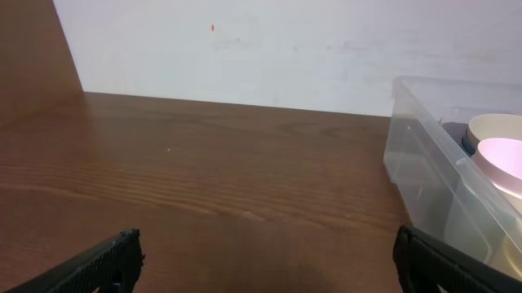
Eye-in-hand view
The container at column 450, row 194 is how far from the camera? About 9.1in.
Can you see if the container at column 450, row 194 is left of the fingertips? Nope.
